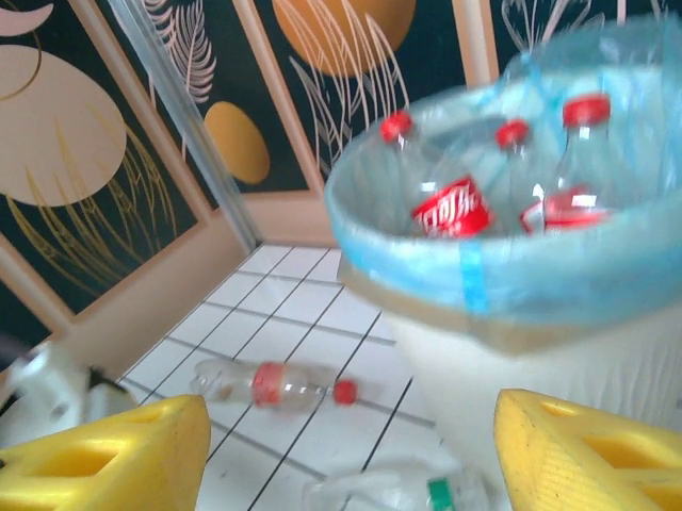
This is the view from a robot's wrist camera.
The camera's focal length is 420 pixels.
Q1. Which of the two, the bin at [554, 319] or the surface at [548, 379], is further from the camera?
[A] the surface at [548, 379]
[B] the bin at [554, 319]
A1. A

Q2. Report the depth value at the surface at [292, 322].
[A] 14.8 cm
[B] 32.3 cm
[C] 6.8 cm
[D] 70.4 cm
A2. D

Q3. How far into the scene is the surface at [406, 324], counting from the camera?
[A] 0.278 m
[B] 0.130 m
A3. A

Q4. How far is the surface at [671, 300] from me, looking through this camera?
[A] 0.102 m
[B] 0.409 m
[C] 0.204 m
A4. C

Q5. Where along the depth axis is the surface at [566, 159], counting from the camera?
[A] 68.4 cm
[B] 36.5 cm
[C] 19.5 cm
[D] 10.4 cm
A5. B

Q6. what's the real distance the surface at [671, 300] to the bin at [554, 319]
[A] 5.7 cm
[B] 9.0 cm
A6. A

